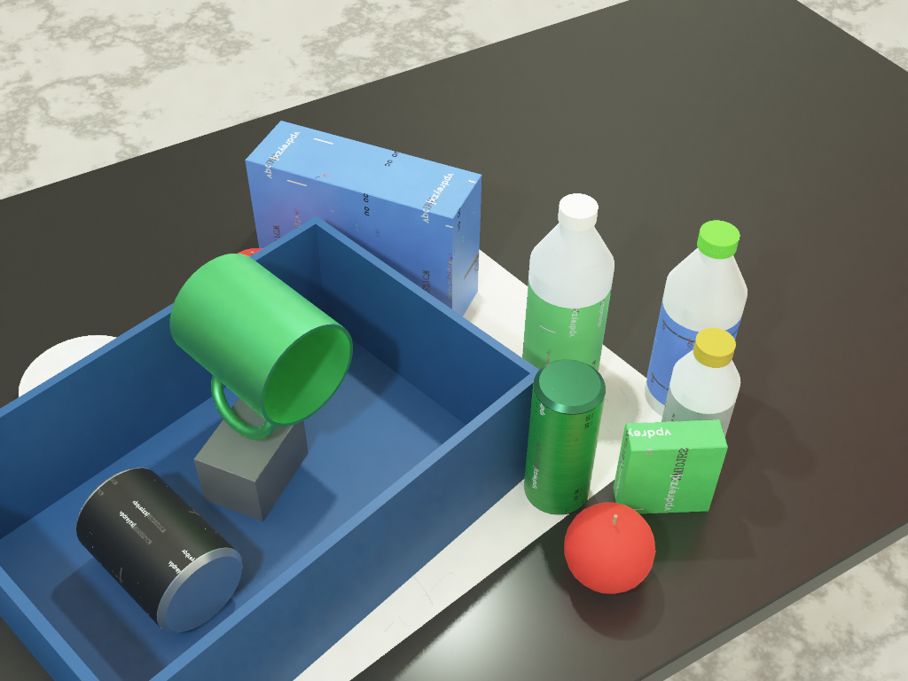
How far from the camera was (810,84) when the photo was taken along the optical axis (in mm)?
1313

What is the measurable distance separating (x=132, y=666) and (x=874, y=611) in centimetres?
134.4

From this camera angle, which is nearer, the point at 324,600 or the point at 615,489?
the point at 324,600

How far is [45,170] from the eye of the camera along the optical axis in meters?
2.53

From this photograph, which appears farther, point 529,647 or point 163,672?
point 529,647

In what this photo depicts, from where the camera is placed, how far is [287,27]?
2960 mm

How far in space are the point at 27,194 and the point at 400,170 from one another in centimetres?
44.7

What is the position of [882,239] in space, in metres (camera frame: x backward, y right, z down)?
(-1.122, 0.435, -0.102)

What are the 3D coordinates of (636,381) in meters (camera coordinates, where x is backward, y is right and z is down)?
(-0.987, 0.163, 0.037)

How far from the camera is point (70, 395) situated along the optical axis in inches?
33.02

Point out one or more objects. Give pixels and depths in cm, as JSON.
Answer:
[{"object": "bottle", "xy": [696, 304], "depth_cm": 86.0}, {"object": "box", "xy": [372, 205], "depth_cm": 94.8}]

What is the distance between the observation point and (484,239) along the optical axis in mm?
1117

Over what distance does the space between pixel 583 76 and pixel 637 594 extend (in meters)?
0.70

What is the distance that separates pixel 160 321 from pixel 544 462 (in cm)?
31.9

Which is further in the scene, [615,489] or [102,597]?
[615,489]

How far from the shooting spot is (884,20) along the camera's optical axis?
300.7cm

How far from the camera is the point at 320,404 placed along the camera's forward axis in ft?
2.79

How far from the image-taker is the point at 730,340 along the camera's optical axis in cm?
84.0
